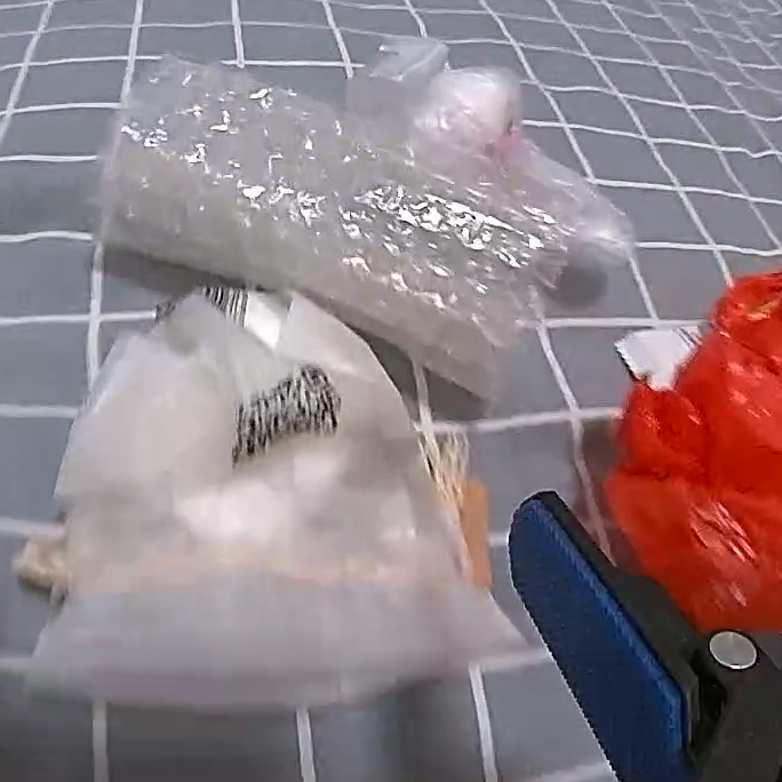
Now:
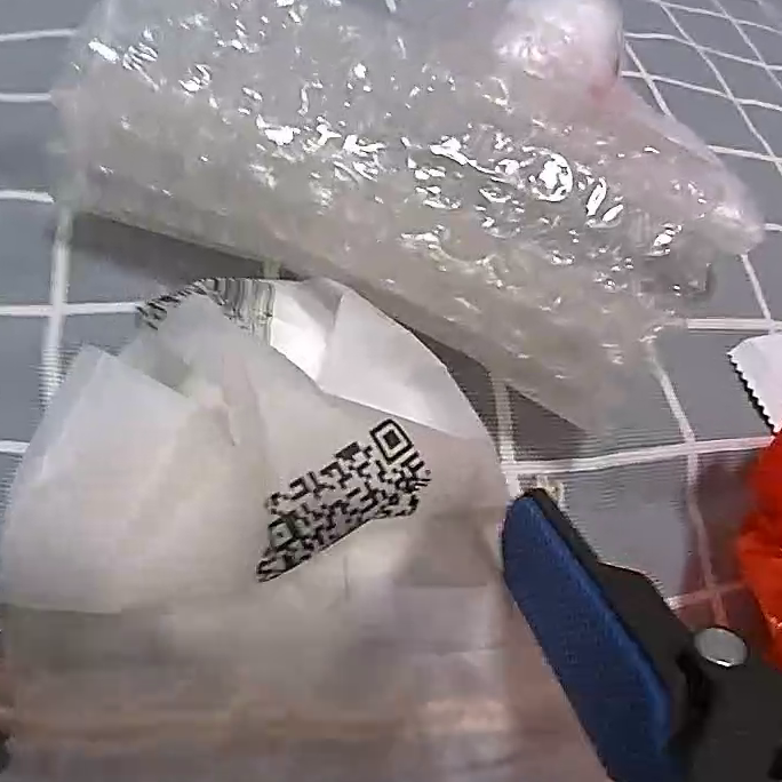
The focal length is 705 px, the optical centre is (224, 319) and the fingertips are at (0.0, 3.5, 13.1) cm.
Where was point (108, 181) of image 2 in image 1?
[132, 224]
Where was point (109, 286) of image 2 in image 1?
[134, 299]
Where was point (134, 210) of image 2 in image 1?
[151, 244]
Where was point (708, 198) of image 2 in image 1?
[558, 223]
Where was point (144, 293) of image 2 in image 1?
[159, 301]
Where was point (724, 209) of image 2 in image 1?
[585, 231]
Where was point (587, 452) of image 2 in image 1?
[488, 415]
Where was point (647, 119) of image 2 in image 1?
[529, 167]
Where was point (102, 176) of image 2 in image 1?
[127, 220]
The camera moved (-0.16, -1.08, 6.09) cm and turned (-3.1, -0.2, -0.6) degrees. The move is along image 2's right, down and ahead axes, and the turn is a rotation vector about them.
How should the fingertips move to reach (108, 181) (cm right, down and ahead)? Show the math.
Match in image 1: (132, 224)
Lens distortion: too large to triangulate
Depth ≈ 14.0 cm
Right of the camera = (x − centre x) × depth ÷ focal length = (108 − 224) × 14.0 ÷ 705 = -2.3 cm
Down from the camera = (y − centre y) × depth ÷ focal length = (181 − 319) × 14.0 ÷ 705 = -2.7 cm
Offset = (right, down, depth) − fingertips = (-2.3, -2.7, 14.0) − (0.0, 3.5, 13.1) = (-2.3, -6.2, 0.9) cm
Between the fingers? no
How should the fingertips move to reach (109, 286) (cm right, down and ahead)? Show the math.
Match in image 1: (134, 299)
Lens distortion: small
Corrected for the turn = (134, 299) rotated by (3.1, 0.2, 0.6) degrees = (137, 260)
Shift in x = 137 − 109 = 28 px
Pixels from centre = 137 − 224 = -87 px
Depth = (focal length × move right − pixels from centre × move ahead) ÷ shift = (705 × (-0.16) − (-87) × 6.09) ÷ 28 = (-112.8 − (-529.83)) ÷ 28 = 417.03 ÷ 28 = 14.9 cm
Right of the camera = (x − centre x) × depth ÷ focal length = (109 − 224) × 14.9 ÷ 705 = -2.4 cm
Down from the camera = (y − centre y) × depth ÷ focal length = (286 − 319) × 14.9 ÷ 705 = -0.7 cm
Offset = (right, down, depth) − fingertips = (-2.4, -0.7, 14.9) − (0.0, 3.5, 13.1) = (-2.4, -4.2, 1.8) cm
Between the fingers? no
